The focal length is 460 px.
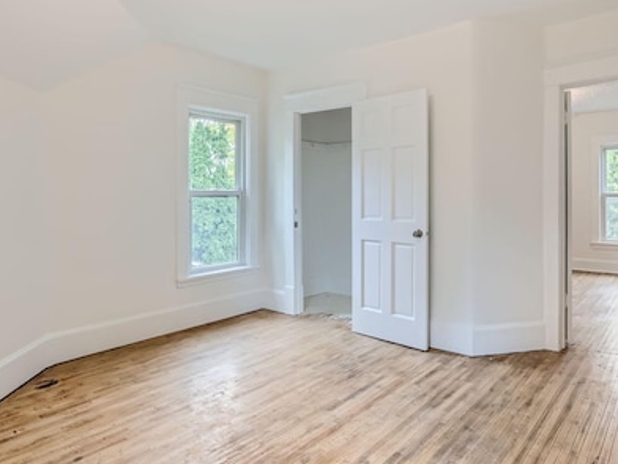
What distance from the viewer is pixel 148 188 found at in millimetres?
3854

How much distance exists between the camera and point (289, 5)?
2.99 meters

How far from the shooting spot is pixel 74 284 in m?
3.49

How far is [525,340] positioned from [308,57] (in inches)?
120

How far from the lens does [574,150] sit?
696 cm

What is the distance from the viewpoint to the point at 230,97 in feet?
14.3

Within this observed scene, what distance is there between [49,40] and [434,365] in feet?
10.4

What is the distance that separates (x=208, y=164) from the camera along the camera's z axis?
438 cm

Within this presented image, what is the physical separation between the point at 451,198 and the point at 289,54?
1984 millimetres

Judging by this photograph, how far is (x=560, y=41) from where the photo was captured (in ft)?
10.4

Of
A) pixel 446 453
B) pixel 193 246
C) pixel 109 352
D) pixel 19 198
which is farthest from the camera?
pixel 193 246

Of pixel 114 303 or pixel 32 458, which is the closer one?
pixel 32 458

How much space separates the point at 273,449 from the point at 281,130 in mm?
3124

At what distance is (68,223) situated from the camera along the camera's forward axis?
11.2 ft

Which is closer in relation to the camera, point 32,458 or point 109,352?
point 32,458

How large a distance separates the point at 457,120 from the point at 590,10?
1123mm

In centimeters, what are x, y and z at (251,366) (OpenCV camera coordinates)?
(-38, 91, 324)

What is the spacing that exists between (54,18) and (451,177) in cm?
272

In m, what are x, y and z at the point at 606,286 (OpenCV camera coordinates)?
(3.93, 0.72, 5.79)

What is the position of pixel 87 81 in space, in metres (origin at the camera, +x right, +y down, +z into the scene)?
(-1.59, -1.10, 3.42)

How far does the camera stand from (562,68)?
317 centimetres

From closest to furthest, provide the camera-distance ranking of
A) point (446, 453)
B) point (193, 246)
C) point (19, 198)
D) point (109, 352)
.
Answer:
point (446, 453) < point (19, 198) < point (109, 352) < point (193, 246)
